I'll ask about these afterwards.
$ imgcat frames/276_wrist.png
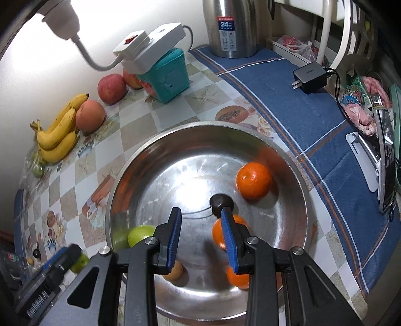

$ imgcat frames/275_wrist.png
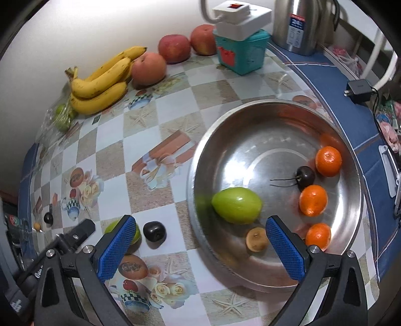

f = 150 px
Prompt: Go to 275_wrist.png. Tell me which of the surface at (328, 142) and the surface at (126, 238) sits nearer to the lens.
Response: surface at (126, 238)

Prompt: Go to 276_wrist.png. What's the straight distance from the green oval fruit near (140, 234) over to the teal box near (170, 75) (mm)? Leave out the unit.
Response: 238

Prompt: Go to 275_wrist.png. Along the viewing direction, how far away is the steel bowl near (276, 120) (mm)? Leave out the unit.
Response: 186

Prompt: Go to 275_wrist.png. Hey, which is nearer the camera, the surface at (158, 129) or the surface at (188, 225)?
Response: surface at (188, 225)

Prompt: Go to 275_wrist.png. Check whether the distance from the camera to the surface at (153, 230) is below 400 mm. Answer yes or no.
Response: yes

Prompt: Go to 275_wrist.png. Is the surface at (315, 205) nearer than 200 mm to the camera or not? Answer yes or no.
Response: yes

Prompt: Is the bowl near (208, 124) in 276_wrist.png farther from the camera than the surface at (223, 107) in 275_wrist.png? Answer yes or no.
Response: no

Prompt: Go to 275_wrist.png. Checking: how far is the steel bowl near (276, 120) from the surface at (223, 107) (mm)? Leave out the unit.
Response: 81

